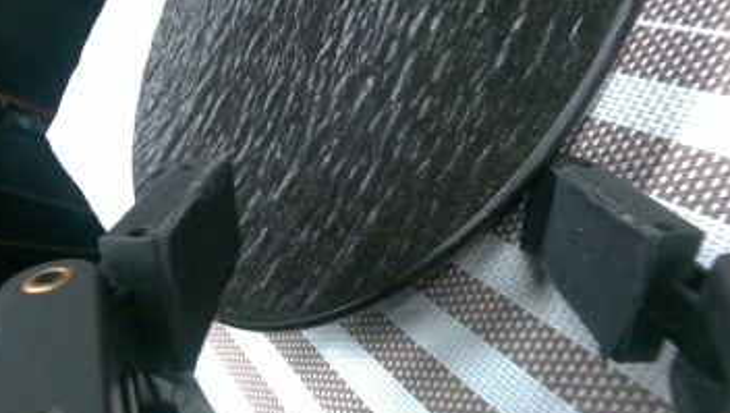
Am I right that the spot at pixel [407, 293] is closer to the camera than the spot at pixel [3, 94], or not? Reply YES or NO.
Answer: YES
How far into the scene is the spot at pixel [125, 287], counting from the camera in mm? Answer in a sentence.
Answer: In camera coordinates, the spot at pixel [125, 287] has a depth of 73 millimetres.
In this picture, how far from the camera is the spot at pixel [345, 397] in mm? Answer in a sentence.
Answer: Relative to the camera, the spot at pixel [345, 397] sits at a depth of 126 millimetres.
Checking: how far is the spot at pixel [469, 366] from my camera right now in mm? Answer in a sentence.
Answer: The image puts the spot at pixel [469, 366] at a depth of 106 millimetres.
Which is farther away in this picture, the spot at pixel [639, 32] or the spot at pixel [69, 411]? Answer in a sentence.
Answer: Given the spot at pixel [639, 32] and the spot at pixel [69, 411], the farther one from the lens is the spot at pixel [639, 32].
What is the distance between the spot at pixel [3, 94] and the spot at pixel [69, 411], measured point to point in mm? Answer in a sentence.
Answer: A string stretched from the spot at pixel [3, 94] to the spot at pixel [69, 411] would measure 1896 millimetres.
